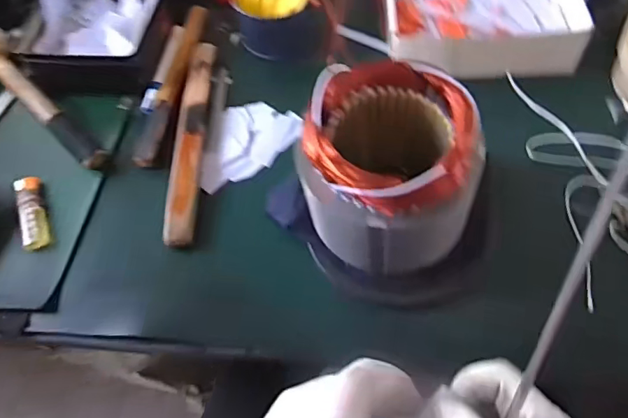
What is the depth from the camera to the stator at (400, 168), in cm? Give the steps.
Opposite edges: (389, 58), (389, 277)
Real size across the view ≈ 19.3 cm
Size in the image = 277 − 58 = 219 px
Focal length ≈ 510 px
Depth = focal length × real size ÷ size in the image = 510 × 19.3 ÷ 219 = 44.9 cm
